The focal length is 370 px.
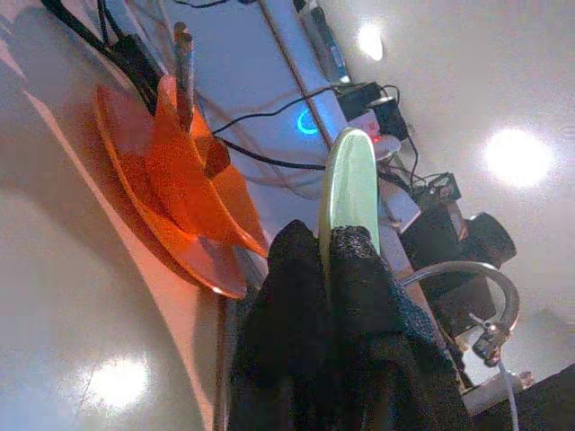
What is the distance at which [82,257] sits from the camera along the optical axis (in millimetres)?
175

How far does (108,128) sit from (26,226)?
0.12 meters

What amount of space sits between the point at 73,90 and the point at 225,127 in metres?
0.28

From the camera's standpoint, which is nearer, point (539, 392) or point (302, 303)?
point (302, 303)

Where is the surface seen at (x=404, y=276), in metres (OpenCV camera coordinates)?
(0.205, 0.097, 0.639)

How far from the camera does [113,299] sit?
182 millimetres

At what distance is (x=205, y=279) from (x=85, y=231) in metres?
0.12

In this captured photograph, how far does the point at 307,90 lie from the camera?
20.33 inches

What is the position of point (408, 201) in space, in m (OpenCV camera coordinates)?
(0.193, -0.032, 0.583)

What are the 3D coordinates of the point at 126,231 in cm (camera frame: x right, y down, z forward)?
(-10.3, 0.6, 22.9)

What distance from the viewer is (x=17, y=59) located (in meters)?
0.21

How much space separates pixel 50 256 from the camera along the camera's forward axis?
155 millimetres

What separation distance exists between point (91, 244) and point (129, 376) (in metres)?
0.07

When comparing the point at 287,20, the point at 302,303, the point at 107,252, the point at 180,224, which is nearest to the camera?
the point at 302,303

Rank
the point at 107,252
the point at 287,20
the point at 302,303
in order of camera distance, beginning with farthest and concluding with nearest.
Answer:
the point at 287,20
the point at 107,252
the point at 302,303

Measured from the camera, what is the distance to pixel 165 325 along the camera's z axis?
217 mm

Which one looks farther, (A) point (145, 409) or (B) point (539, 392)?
(B) point (539, 392)

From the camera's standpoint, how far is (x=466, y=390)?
71.4cm

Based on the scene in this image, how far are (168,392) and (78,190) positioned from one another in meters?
0.12

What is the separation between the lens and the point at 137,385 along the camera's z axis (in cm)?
16.8

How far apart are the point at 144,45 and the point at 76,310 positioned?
396 millimetres

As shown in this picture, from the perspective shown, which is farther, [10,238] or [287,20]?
[287,20]

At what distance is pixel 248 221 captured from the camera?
39.1 centimetres
